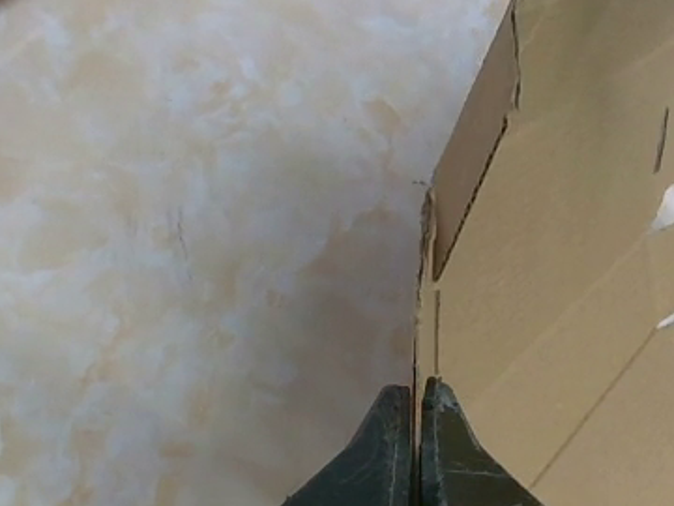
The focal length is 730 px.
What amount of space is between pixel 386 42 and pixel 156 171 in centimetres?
13.4

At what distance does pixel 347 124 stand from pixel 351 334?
0.334 feet

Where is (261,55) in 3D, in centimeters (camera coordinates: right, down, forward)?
(-3.4, -9.1, 35.3)

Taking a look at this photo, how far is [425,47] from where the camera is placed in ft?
1.237

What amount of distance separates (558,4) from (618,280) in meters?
0.201

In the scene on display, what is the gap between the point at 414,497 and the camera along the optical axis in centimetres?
8.8

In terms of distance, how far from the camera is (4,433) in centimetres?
26.9

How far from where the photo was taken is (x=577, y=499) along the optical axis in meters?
0.297

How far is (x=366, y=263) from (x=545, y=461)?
0.116 meters

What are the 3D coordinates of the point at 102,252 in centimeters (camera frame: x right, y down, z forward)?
(-9.2, 0.0, 30.2)

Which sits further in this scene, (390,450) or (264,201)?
(264,201)

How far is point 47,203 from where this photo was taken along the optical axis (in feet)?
0.999

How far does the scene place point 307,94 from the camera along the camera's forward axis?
13.81 inches

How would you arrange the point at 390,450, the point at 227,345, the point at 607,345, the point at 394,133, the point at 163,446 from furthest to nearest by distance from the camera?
the point at 394,133
the point at 607,345
the point at 227,345
the point at 163,446
the point at 390,450

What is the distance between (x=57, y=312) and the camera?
289 mm

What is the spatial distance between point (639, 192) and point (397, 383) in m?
0.135

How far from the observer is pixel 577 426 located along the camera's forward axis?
12.07 inches

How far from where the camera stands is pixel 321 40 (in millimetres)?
364

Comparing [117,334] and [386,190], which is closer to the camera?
[117,334]

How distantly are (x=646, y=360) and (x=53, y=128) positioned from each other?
28.1 cm

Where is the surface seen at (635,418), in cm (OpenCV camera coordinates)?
(13.6, 7.5, 31.6)

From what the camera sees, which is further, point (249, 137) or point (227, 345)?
point (249, 137)

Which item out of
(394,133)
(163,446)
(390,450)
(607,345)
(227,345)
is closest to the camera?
(390,450)
